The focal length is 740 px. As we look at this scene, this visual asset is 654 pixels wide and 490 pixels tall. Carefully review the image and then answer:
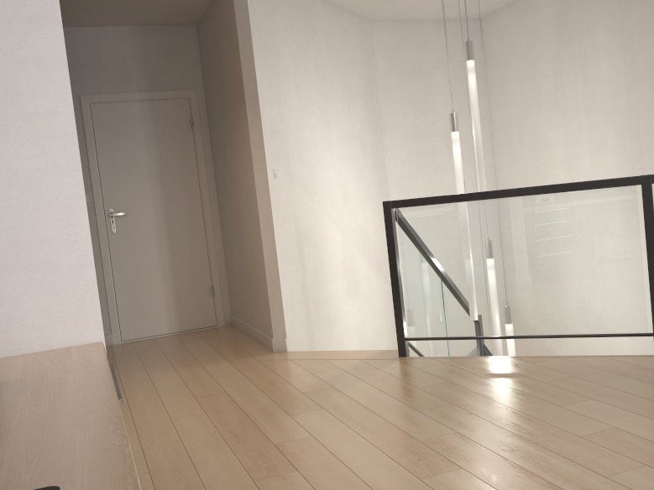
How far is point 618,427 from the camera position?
302 cm

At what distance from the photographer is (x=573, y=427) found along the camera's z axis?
308 centimetres

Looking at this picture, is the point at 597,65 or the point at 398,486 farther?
the point at 597,65

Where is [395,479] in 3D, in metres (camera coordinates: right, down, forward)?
(0.25, 0.87, 2.77)

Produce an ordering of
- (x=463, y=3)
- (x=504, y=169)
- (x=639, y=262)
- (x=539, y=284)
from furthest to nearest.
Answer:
(x=504, y=169), (x=463, y=3), (x=539, y=284), (x=639, y=262)

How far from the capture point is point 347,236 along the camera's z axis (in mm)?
6376

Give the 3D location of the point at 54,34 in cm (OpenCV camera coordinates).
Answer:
(-72, -56, 200)

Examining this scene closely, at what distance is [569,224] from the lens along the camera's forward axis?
4.22m

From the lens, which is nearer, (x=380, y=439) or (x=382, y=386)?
(x=380, y=439)

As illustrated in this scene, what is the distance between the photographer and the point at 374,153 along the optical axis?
7.02 meters

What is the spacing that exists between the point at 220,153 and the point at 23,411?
5.11m

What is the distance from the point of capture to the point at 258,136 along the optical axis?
5.26 m

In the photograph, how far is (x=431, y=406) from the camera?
11.9ft

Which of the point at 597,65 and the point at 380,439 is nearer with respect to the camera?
the point at 380,439

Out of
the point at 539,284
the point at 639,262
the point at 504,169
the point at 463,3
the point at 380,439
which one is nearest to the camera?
the point at 380,439

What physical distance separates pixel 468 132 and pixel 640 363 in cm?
405

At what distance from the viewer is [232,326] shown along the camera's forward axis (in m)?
6.72

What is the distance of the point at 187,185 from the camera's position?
6.66m

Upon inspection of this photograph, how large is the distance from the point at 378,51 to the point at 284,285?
9.72 feet

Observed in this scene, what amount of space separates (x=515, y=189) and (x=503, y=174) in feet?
10.9

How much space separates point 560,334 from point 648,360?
52 centimetres

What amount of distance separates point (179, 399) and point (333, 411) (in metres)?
1.07

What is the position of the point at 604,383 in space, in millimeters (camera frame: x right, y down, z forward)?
(1383, 690, 3656)
